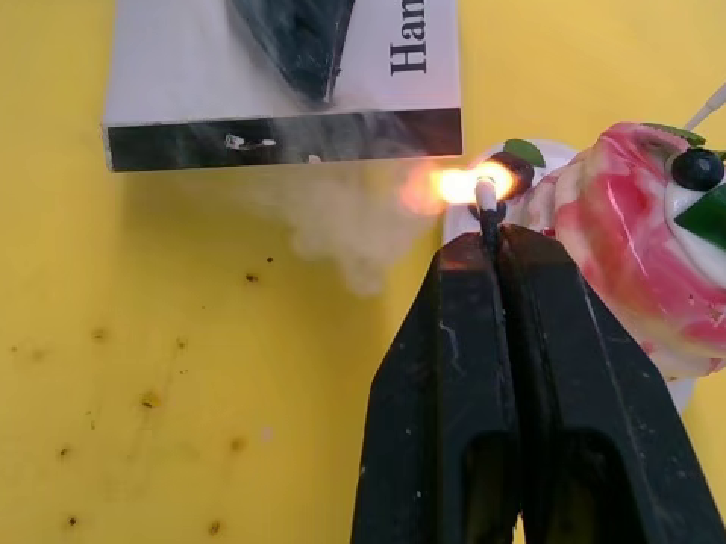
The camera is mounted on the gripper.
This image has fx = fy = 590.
Query: Actual length of the black strip at [409, 134], please. Measure in mm.
Result: 81
